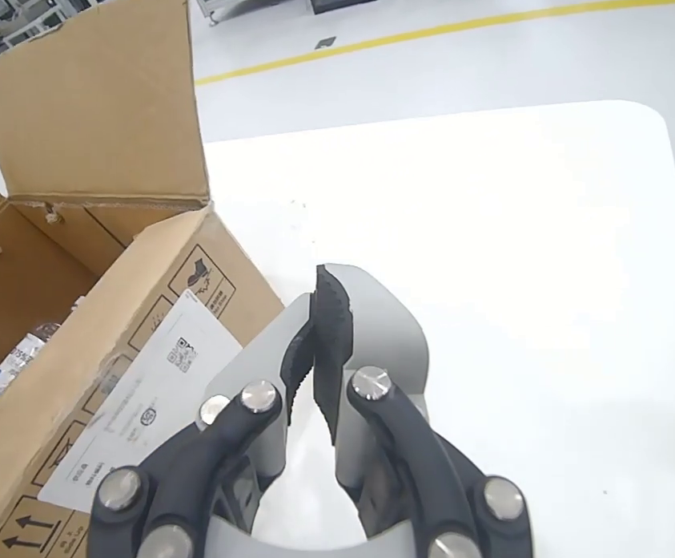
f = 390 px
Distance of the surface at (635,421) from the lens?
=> Maybe 23.2 centimeters.
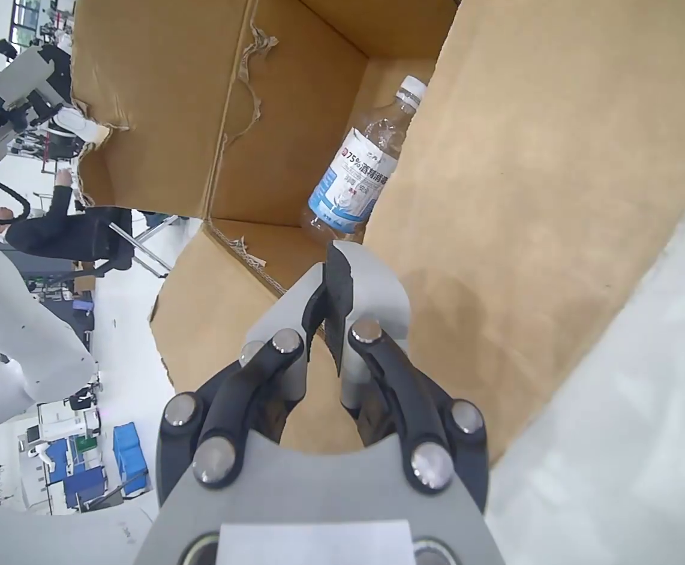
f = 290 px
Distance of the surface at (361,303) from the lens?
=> Maybe 9.5 centimeters.
